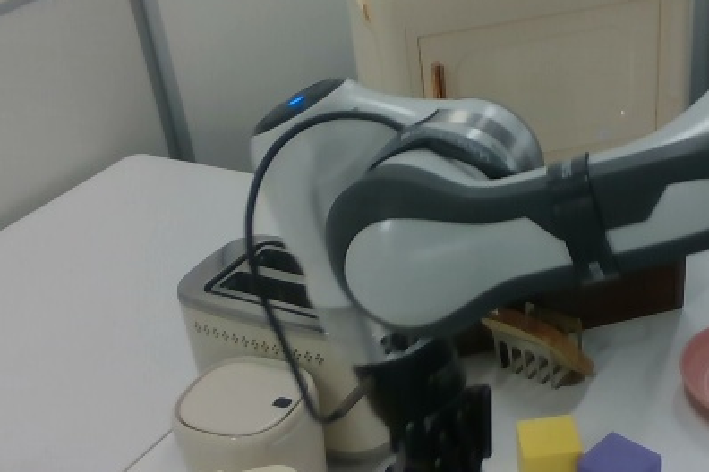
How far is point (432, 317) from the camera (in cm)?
59.4
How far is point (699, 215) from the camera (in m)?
0.546
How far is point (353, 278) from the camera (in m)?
0.591
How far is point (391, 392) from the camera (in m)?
0.749
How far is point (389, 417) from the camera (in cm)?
76.3
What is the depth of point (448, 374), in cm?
75.8
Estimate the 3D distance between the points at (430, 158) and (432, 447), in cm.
25.5
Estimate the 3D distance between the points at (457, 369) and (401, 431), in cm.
5.9
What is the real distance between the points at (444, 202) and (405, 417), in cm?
23.1
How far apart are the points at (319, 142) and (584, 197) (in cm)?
19.1
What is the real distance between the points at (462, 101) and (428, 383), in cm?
19.6
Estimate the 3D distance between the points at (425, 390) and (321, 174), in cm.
17.3
